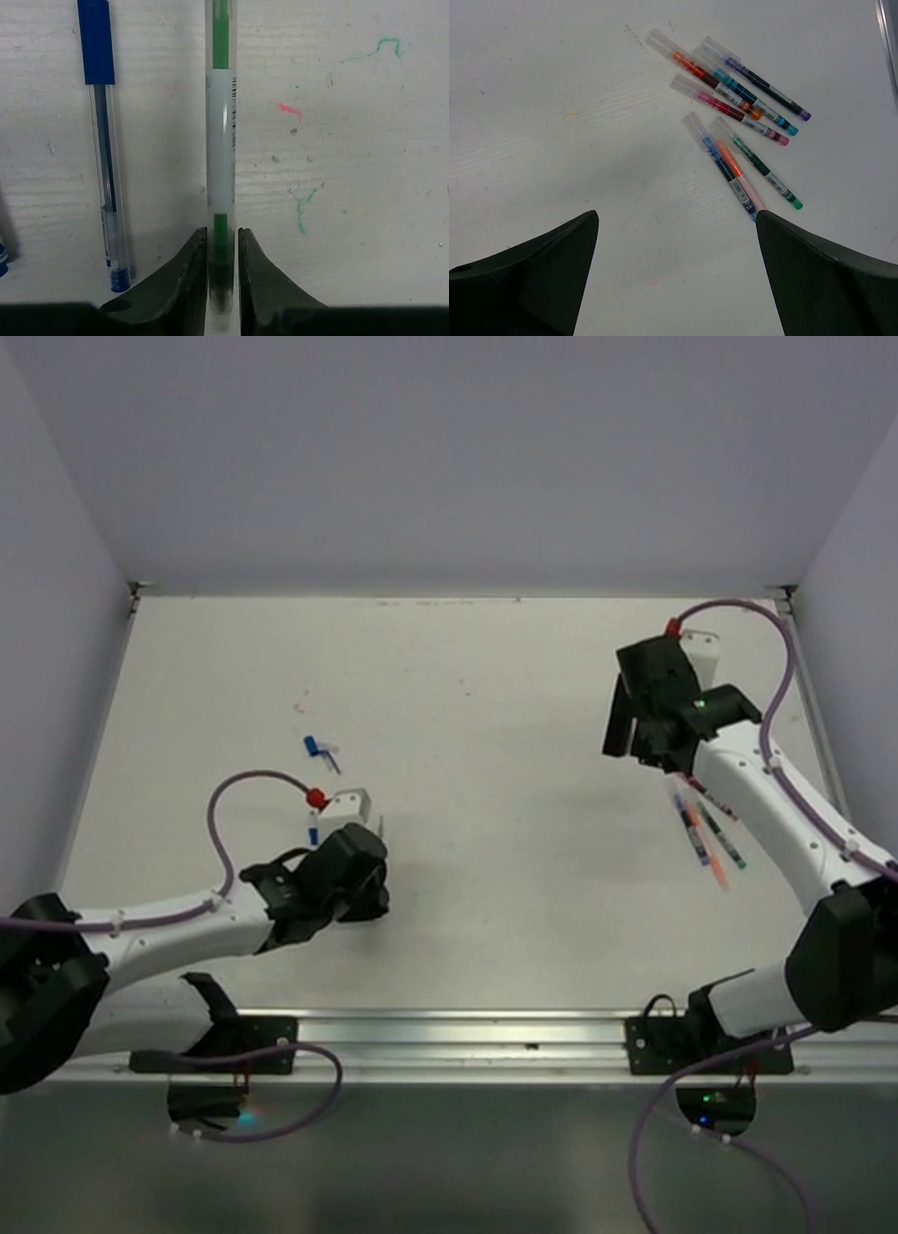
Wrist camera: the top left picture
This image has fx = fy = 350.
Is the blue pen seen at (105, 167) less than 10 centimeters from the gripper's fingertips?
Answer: Yes
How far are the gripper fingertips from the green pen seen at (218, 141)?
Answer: Approx. 4.1 centimeters
